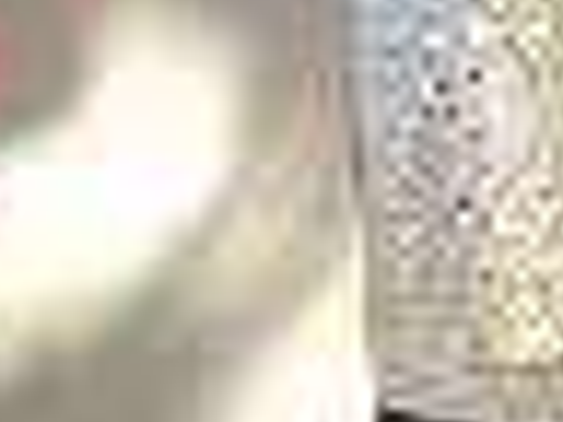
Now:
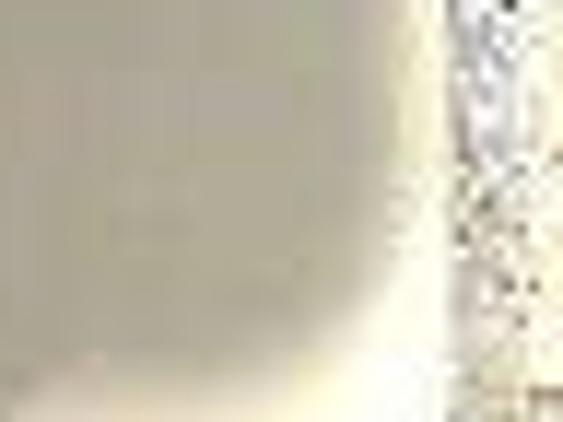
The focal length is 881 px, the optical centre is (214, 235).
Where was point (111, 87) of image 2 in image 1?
out of view
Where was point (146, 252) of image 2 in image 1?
out of view
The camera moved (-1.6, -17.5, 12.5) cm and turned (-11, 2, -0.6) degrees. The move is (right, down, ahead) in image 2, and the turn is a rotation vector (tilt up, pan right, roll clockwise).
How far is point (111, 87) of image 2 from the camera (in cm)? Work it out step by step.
In image 1: out of view, so can't triangulate
Depth by eye ≈ 16.0 cm
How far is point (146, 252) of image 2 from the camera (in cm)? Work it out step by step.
In image 1: out of view, so can't triangulate
Depth by eye ≈ 16.8 cm
